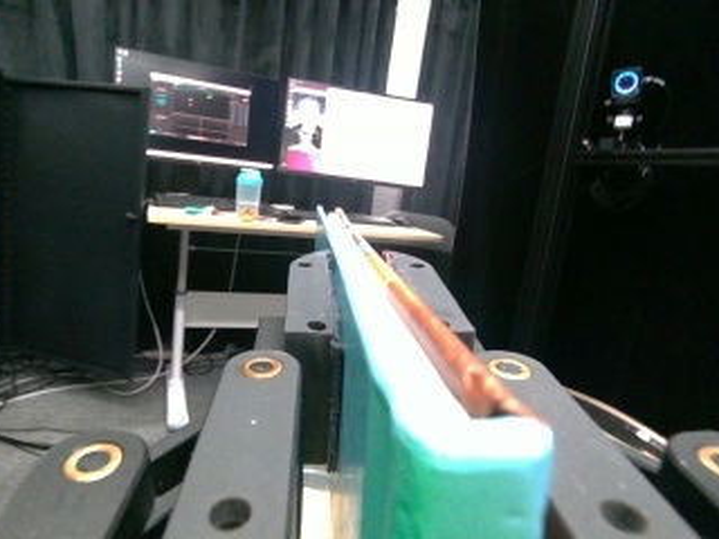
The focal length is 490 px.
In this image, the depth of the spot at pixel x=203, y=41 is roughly 76.6 in.
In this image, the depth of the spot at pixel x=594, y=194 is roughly 59.4 in.
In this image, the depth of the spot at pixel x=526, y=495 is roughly 1.9 in.
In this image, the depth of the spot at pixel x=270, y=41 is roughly 80.6 in.
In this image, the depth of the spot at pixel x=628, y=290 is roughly 55.4 in.
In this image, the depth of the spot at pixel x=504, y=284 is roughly 61.1 in.
